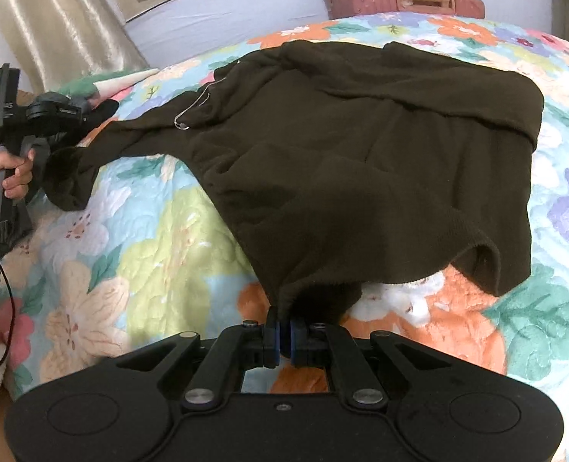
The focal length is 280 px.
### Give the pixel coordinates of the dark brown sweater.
<354, 156>

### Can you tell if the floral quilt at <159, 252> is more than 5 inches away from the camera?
yep

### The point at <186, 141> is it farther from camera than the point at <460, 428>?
yep

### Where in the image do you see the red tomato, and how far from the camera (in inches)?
I can't answer that: there isn't a red tomato in the photo.

